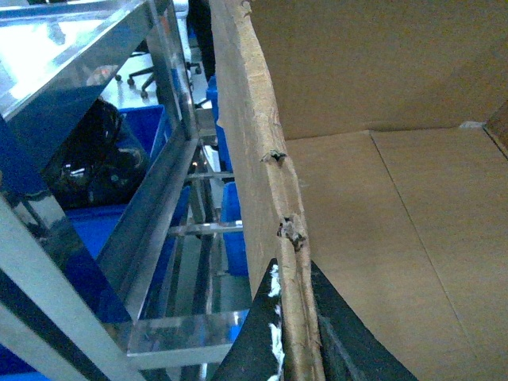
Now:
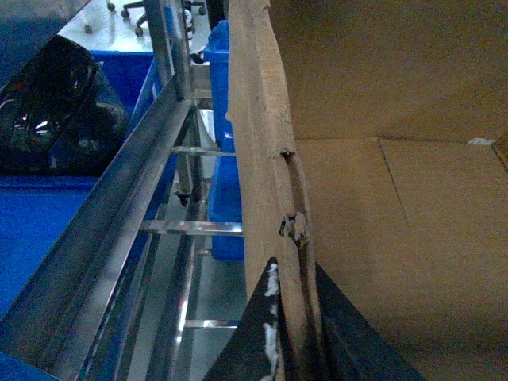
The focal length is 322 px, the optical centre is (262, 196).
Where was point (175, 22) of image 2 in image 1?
[179, 79]
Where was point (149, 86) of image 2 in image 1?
[161, 132]
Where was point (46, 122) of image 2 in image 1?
[84, 167]
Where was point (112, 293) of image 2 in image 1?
[153, 273]
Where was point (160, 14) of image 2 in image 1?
[168, 73]
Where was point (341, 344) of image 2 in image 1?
on the gripper
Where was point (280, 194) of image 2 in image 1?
moved
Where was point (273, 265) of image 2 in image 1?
on the gripper
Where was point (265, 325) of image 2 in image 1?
on the gripper
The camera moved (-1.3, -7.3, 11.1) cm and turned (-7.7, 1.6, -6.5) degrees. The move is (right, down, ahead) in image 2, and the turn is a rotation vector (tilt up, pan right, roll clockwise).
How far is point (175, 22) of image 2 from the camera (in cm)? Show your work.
Match in image 1: (179, 79)
Lens distortion: small
With the camera's turn undone = (179, 79) rotated by (7.7, -1.6, 6.5) degrees = (181, 16)
Disparity in x = 181 − 175 = 6 px, too small to triangulate
Depth by eye ≈ 65.0 cm
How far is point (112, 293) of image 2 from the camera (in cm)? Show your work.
Match in image 1: (153, 273)
Lens distortion: small
With the camera's turn undone = (153, 273) rotated by (7.7, -1.6, 6.5) degrees = (140, 216)
Disparity in y = 216 − 293 = -77 px
Pixels from centre = 216 − 196 = 20 px
Depth = (focal length × move down − pixels from centre × move ahead) ÷ disparity = (322 × (-7.3) − 20 × 11.1) ÷ (-77) = (-2350.6 − 222) ÷ (-77) = -2572.6 ÷ (-77) = 33.4 cm
